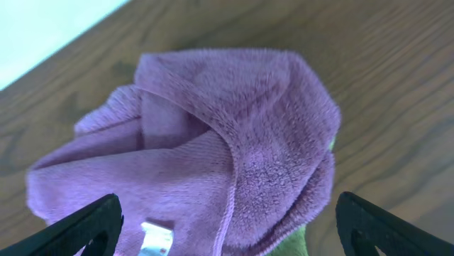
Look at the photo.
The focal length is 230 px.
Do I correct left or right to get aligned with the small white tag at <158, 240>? Looks like left.
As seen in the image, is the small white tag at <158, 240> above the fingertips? No.
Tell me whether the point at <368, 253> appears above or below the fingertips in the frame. The point at <368, 253> appears below the fingertips in the frame.
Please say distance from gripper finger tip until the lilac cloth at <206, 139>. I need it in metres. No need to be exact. 0.06 m from the fingertips.
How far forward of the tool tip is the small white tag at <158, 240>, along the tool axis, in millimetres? That'd be 42 mm.
